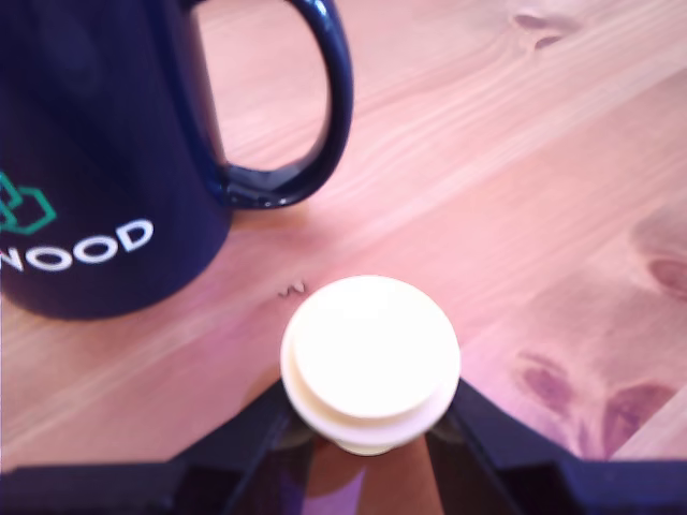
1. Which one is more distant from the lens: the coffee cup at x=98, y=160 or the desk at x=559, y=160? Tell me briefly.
That's the desk.
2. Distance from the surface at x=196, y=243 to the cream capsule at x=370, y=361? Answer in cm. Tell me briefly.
approx 7.1 cm
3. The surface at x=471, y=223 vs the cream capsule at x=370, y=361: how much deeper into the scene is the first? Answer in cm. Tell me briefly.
The surface at x=471, y=223 is 7.4 cm farther back.
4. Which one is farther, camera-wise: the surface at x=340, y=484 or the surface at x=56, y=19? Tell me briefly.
I think the surface at x=340, y=484.
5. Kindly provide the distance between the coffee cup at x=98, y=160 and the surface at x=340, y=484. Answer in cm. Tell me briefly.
Looks like 9.5 cm.
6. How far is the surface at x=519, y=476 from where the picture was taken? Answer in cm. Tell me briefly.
Somewhere near 6.5 cm.
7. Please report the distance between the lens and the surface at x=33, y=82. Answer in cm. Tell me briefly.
8.1 cm from the camera.
